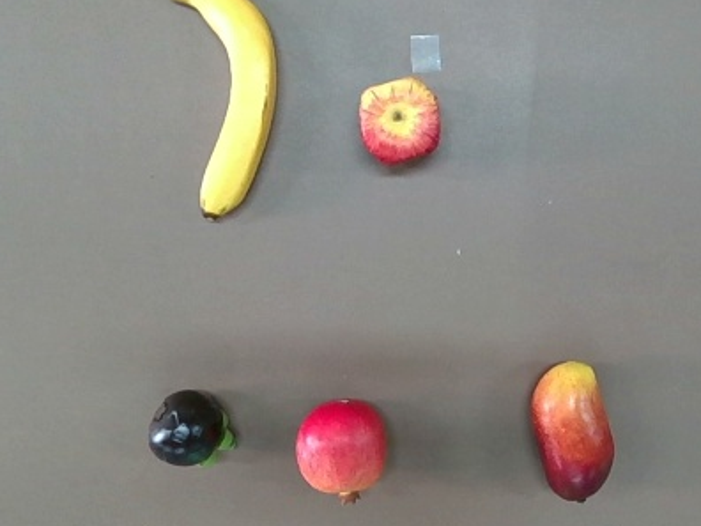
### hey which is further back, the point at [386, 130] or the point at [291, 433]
The more distant is the point at [291, 433].

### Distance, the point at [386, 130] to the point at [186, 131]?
It comes to 7.1 in.

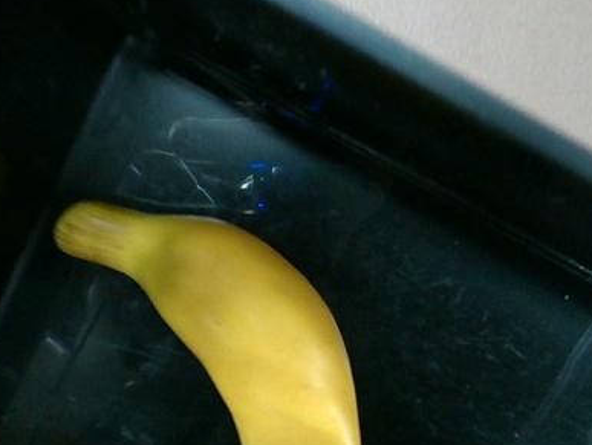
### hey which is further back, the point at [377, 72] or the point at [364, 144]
The more distant is the point at [364, 144].

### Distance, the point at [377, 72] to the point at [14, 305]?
It comes to 5.8 in.

